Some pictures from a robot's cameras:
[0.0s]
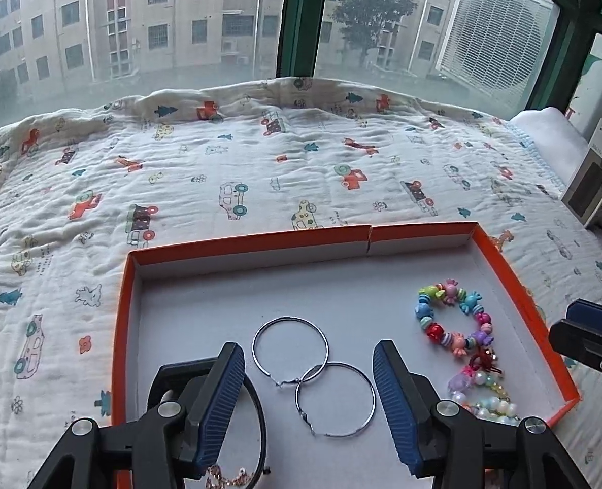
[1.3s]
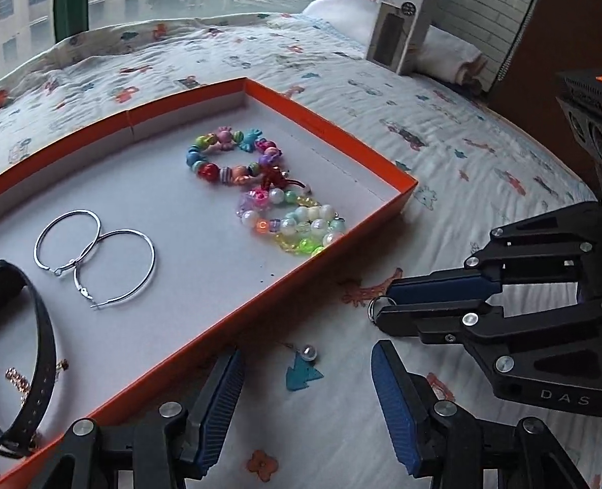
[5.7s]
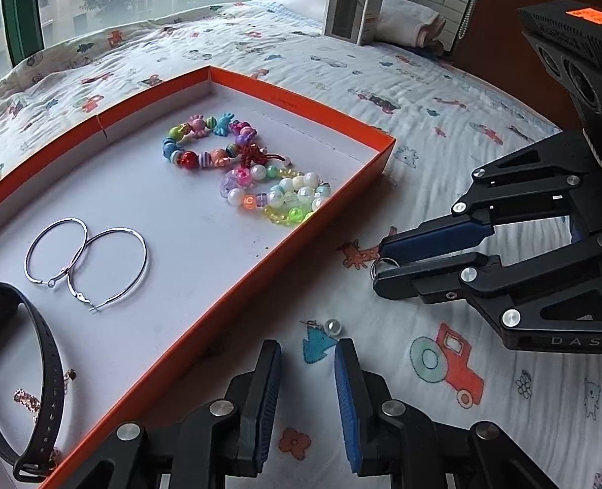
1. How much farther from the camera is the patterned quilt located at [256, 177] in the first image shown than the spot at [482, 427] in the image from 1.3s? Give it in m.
0.254m
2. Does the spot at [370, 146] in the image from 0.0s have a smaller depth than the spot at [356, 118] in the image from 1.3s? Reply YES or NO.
NO
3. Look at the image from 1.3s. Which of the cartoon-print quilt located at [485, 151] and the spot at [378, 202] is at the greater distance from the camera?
the cartoon-print quilt located at [485, 151]
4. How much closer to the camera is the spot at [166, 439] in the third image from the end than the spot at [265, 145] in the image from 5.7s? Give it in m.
0.162m
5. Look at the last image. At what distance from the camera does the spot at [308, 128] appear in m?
0.235m
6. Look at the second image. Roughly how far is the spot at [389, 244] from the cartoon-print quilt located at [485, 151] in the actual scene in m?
0.252m
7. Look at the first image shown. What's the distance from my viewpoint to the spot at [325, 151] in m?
0.371m
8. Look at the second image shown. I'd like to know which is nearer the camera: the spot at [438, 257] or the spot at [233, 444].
the spot at [233, 444]
